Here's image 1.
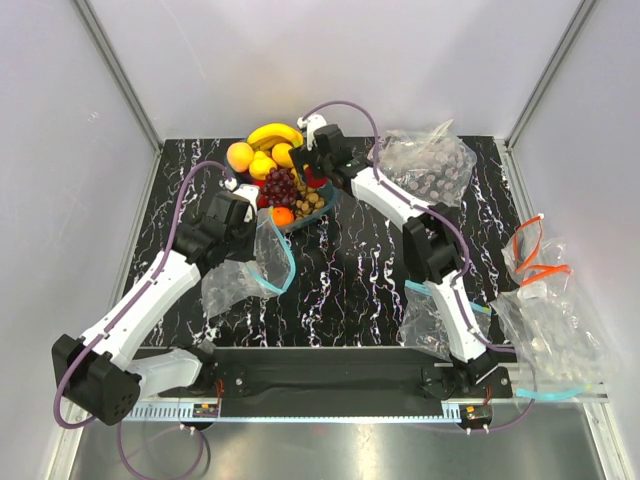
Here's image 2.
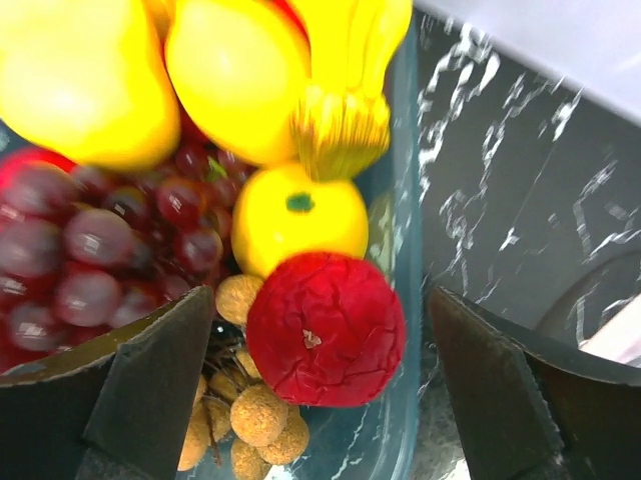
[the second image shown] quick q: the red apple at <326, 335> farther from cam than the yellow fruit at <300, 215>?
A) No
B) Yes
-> A) No
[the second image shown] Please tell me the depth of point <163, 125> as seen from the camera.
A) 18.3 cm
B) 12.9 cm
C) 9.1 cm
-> A) 18.3 cm
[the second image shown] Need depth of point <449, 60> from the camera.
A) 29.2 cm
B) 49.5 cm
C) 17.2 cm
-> A) 29.2 cm
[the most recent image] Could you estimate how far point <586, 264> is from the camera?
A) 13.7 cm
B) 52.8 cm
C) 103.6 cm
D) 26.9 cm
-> D) 26.9 cm
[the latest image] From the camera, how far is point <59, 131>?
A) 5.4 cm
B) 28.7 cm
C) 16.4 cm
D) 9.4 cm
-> C) 16.4 cm
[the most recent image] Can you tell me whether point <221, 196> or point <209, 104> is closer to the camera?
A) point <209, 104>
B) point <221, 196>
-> A) point <209, 104>
